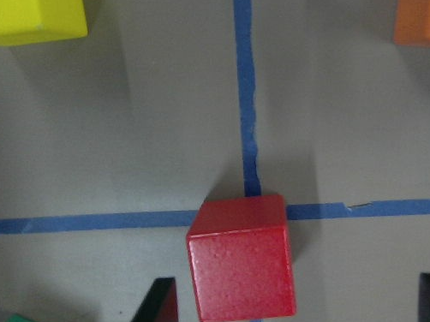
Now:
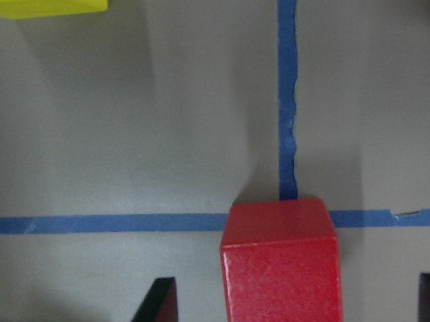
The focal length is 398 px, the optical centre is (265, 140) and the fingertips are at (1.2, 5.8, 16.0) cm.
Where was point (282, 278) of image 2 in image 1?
[240, 262]
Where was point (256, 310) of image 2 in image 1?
[219, 291]
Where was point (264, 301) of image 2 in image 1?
[225, 283]
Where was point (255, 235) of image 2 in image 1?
[217, 226]
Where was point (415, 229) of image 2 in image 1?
[367, 220]
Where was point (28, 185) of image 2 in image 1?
[24, 190]
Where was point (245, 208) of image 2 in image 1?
[213, 204]
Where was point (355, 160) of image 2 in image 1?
[309, 160]
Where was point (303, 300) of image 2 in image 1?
[259, 281]
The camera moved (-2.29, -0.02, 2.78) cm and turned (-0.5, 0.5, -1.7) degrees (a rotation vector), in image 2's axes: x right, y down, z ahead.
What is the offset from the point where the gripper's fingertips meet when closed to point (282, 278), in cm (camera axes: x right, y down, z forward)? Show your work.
In image 1: (240, 262)
Lens distortion: small
Corrected for the turn = (240, 262) rotated by (0.5, -0.5, 1.7) degrees = (233, 257)
Disparity in x = 233 - 282 = -49 px
Pixels from centre = 233 - 265 = -32 px
Depth = (focal length * move right - pixels from centre * move ahead) / disparity = (398 * (-2.29) - (-32) * 2.78) / (-49) = (-911.42 - (-88.96)) / (-49) = -822.46 / (-49) = 16.8 cm
Right of the camera = (x - centre x) * depth / focal length = (282 - 265) * 16.8 / 398 = 0.7 cm
Down from the camera = (y - centre y) * depth / focal length = (278 - 140) * 16.8 / 398 = 5.8 cm
Offset = (right, down, depth) - fingertips = (0.7, 5.8, 16.8) - (1.2, 5.8, 16.0) = (-0.5, 0.0, 0.8) cm
Between the fingers? maybe
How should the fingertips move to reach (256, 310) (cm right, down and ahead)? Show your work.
In image 1: (219, 291)
Lens distortion: small
Corrected for the turn = (219, 291) rotated by (0.5, -0.5, 1.7) degrees = (211, 286)
Disparity in x = 211 - 256 = -45 px
Pixels from centre = 211 - 265 = -54 px
Depth = (focal length * move right - pixels from centre * move ahead) / disparity = (398 * (-2.29) - (-54) * 2.78) / (-45) = (-911.42 - (-150.12)) / (-45) = -761.3 / (-45) = 16.9 cm
Right of the camera = (x - centre x) * depth / focal length = (256 - 265) * 16.9 / 398 = -0.4 cm
Down from the camera = (y - centre y) * depth / focal length = (310 - 140) * 16.9 / 398 = 7.2 cm
Offset = (right, down, depth) - fingertips = (-0.4, 7.2, 16.9) - (1.2, 5.8, 16.0) = (-1.6, 1.4, 0.9) cm
Between the fingers? maybe
